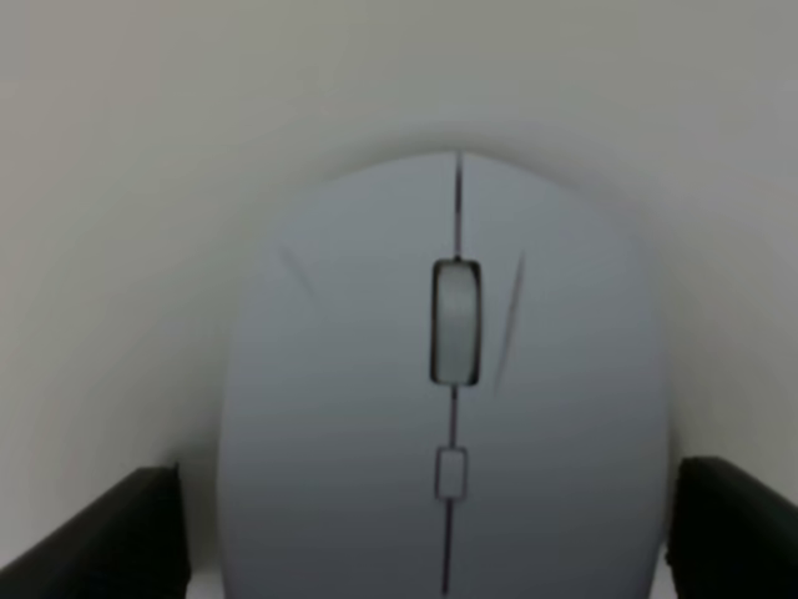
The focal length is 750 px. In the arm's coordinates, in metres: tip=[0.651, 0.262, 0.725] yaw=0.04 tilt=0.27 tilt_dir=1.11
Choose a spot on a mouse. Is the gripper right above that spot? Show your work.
Mouse: pixel (449, 376)
Spot straight below the gripper: (426, 488)
Offset right in the picture: about -0.001 m
Offset up in the picture: about 0.025 m
Picture right, in the arm's axes = (cos(yaw), sin(yaw)) = (cos(0.04), sin(0.04)) = (0.999, 0.040)
Picture up, in the arm's axes = (-sin(yaw), cos(yaw)) = (-0.040, 0.999)
Move = offset right * picture right + offset up * picture up = -0.001 * (0.999, 0.040) + 0.025 * (-0.040, 0.999) = (-0.002, 0.025) m
New position = tip + move = (0.651, 0.262) + (-0.002, 0.025) = (0.649, 0.287) m
Length of the move = sqrt((-0.002)^2 + 0.025^2) = 0.025 m
Lined up (within 0.02 m)? 0.025 >= 0.02, so no
